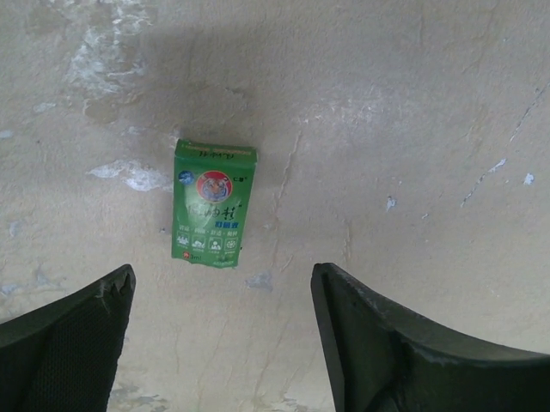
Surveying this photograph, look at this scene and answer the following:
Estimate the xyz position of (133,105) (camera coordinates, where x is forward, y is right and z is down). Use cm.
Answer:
(15.1, -5.9, -4.2)

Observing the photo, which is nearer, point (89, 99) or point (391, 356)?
point (391, 356)

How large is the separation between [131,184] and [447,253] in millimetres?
181

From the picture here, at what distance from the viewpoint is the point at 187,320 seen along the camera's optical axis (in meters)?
0.232

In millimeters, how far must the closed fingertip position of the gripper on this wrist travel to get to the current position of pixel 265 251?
60

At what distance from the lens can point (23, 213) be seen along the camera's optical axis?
0.568ft

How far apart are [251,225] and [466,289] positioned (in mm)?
150

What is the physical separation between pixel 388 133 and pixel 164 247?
0.416 feet

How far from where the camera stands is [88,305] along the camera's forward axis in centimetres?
10.2

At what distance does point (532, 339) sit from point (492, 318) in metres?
0.050

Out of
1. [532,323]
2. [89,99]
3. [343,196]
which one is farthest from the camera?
[532,323]

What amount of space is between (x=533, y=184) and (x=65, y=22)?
0.752 feet

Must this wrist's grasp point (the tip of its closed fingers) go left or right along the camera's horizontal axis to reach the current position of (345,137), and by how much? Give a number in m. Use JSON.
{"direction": "right", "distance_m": 0.050}

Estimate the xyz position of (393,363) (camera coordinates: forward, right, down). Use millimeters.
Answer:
(86, 27, 36)

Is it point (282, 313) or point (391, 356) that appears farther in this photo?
point (282, 313)

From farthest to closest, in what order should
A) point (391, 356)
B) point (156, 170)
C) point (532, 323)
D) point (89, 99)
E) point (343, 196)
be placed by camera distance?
point (532, 323) > point (343, 196) > point (156, 170) > point (89, 99) > point (391, 356)

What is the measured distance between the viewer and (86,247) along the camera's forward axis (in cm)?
19.0

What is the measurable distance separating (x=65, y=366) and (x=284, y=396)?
0.244 meters

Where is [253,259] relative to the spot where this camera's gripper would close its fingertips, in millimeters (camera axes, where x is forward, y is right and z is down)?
(61, 6, 4)

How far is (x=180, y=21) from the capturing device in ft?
0.446

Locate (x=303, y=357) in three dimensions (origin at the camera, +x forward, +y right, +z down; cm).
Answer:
(26.8, 2.0, 11.0)

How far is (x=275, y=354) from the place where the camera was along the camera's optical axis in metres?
0.263

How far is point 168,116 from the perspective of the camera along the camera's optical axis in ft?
0.510

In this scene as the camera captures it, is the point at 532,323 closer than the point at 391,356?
No

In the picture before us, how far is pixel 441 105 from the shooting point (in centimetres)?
16.8

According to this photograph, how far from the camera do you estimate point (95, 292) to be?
0.109 m

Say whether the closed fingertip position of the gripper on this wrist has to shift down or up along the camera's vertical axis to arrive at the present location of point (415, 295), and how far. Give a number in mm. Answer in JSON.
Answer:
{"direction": "down", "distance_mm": 31}
